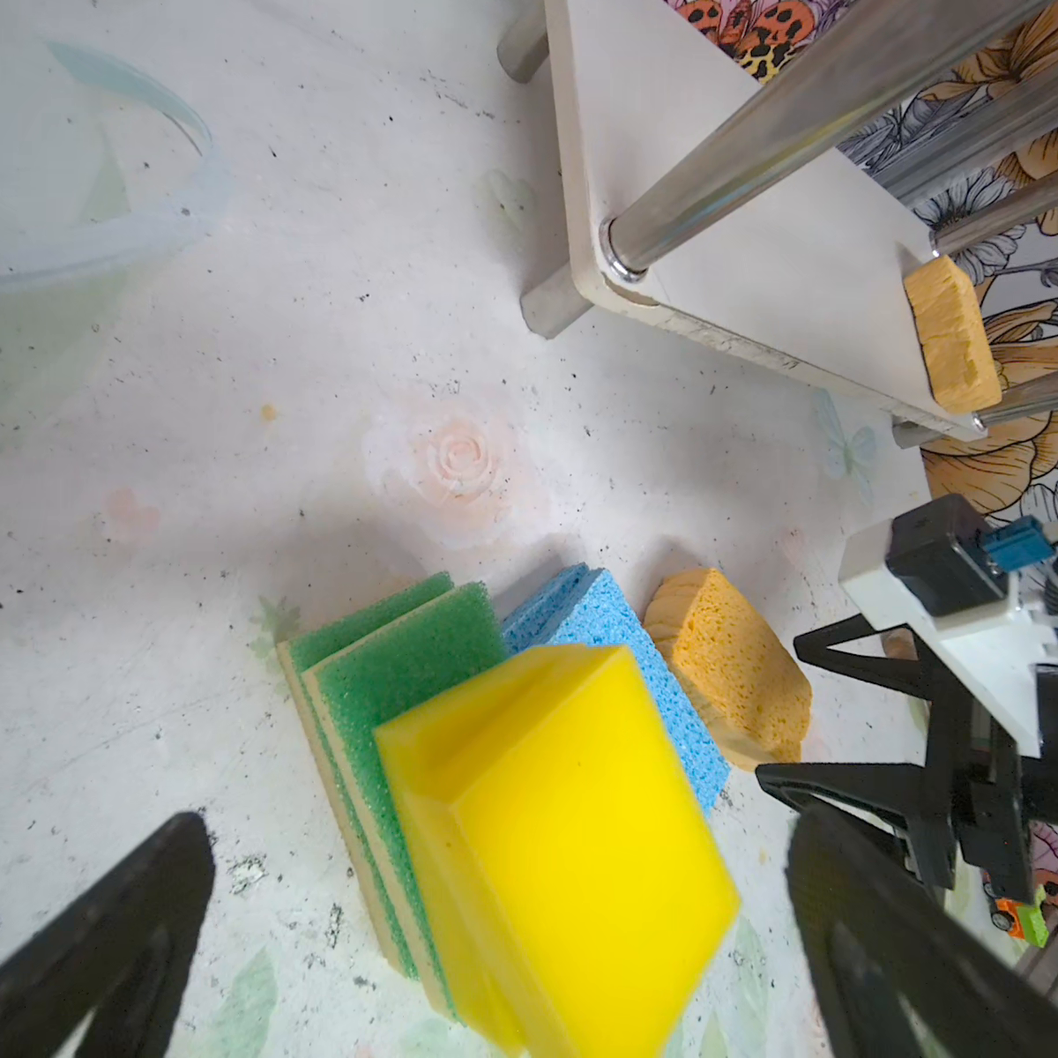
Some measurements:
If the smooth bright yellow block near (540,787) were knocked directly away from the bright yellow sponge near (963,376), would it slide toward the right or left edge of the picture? left
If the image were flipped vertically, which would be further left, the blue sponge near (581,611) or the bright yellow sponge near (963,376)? the blue sponge
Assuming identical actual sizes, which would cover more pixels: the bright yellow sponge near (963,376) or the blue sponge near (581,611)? the blue sponge
